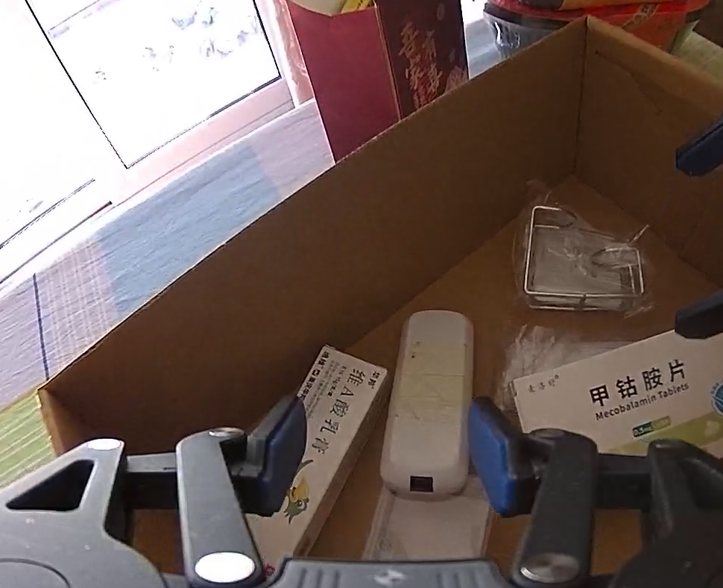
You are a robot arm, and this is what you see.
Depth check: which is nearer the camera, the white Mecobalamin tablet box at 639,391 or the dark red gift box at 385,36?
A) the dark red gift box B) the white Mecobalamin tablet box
B) the white Mecobalamin tablet box
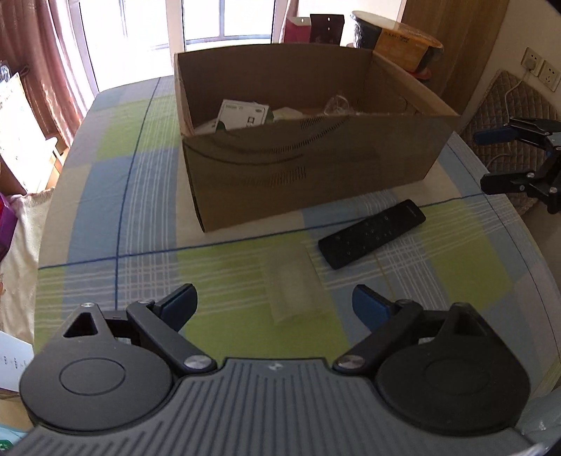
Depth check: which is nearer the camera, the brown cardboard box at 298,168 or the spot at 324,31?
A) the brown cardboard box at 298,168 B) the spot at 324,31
A) the brown cardboard box at 298,168
